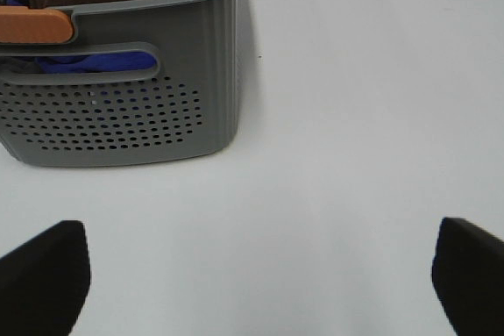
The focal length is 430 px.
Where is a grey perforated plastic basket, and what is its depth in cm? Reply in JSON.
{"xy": [116, 120], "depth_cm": 37.7}
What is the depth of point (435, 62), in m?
0.55
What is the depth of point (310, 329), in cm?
34.2
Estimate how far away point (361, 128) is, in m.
0.48
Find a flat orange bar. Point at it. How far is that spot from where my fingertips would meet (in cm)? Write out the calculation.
Where the fingertips would meet: pixel (261, 250), depth: about 12.1 cm
Flat orange bar: pixel (23, 25), depth: about 28.6 cm
Forward = object depth - fingertip depth = 28.6 - 12.1 = 16.5 cm
Right of the fingertips: about -15.6 cm
Down from the fingertips: about -10.4 cm
Total distance = sqrt(forward^2 + right^2 + down^2) = sqrt(16.5^2 + (-15.6)^2 + (-10.4)^2) = 25.0 cm
